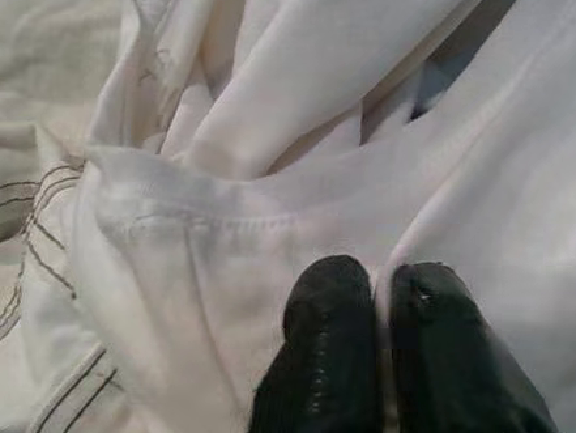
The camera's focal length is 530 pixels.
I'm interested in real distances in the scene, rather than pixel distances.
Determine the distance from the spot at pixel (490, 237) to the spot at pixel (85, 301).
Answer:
91 millimeters
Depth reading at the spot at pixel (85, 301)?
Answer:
121 millimeters
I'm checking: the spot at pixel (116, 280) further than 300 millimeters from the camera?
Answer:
No
